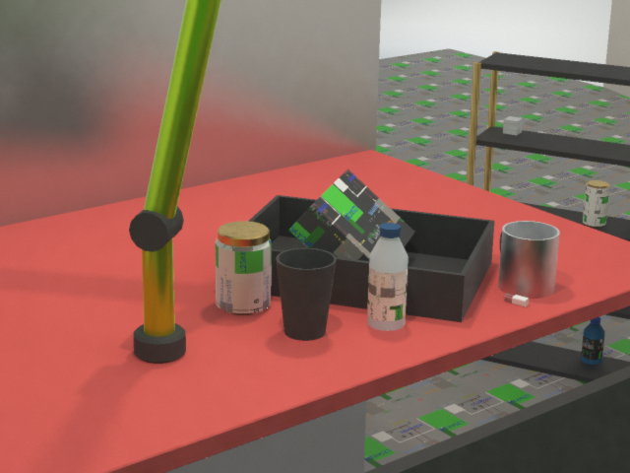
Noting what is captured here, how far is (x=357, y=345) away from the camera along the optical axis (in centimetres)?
178.6

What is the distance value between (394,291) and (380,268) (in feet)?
0.131

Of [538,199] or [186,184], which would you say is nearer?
[186,184]

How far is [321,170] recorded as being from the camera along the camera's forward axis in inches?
101.22

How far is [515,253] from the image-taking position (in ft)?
6.377

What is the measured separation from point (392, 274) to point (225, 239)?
0.817 feet

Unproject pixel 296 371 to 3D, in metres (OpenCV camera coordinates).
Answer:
(-0.025, 0.182, 1.705)

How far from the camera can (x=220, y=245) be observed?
1.853 metres

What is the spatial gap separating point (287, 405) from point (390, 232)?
0.322 metres

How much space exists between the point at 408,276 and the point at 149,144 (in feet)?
2.327

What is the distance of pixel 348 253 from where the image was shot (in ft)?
6.305

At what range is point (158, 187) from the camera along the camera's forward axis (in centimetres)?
164.1

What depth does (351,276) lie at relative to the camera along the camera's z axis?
1897 millimetres

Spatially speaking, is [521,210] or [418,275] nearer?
[418,275]

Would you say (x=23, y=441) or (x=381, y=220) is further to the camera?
(x=381, y=220)

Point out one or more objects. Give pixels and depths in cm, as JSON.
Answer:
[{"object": "jar", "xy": [243, 268], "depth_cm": 184.4}, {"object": "mug", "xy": [528, 258], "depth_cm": 193.7}]

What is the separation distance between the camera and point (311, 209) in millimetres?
1917

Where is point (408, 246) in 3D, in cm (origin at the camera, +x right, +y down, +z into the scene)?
(15.7, 1.8, 212.9)
